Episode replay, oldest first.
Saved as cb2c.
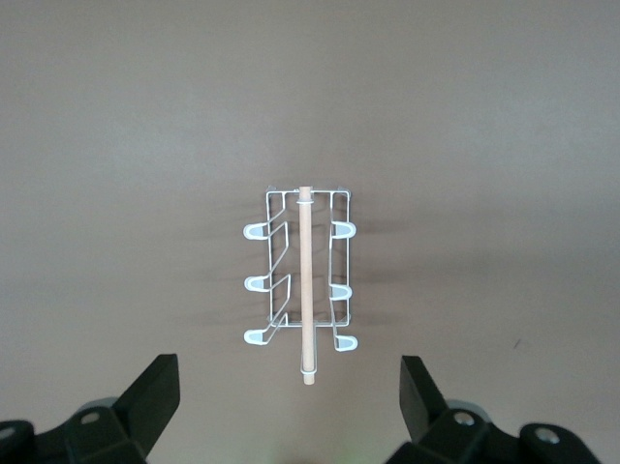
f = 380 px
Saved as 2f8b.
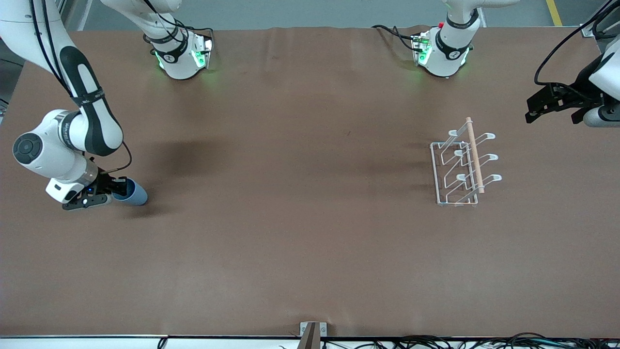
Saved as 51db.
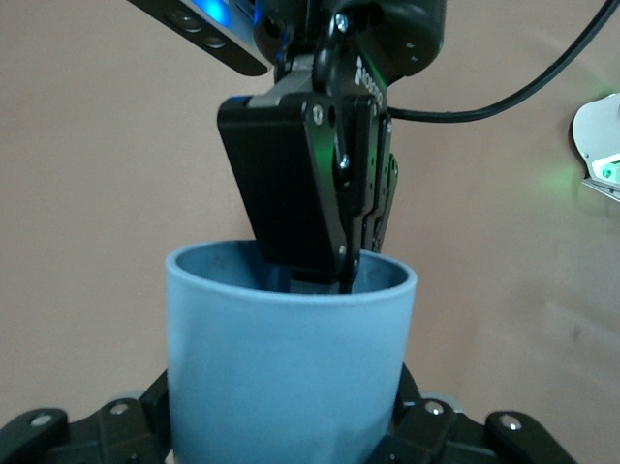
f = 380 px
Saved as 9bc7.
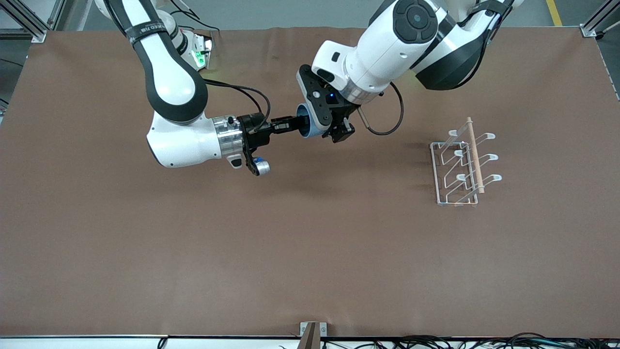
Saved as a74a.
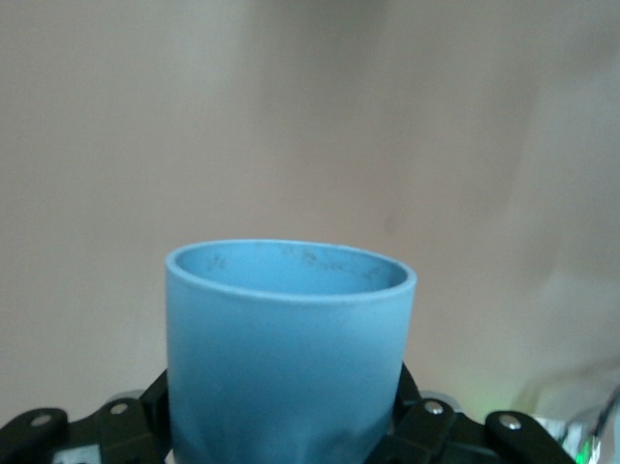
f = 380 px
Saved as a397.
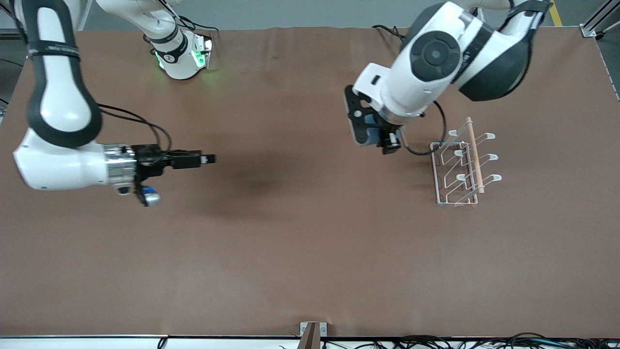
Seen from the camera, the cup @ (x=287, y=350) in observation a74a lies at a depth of 8.6 cm.
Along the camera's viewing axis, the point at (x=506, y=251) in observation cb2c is 62.3 cm out.
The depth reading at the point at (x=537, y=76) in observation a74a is 52.1 cm.
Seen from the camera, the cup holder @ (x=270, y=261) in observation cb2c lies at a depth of 62.7 cm.
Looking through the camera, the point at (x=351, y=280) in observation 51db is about 13.7 cm away.
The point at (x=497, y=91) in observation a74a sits 51.3 cm from the camera.
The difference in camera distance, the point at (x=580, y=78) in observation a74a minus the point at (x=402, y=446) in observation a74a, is 44.7 cm.
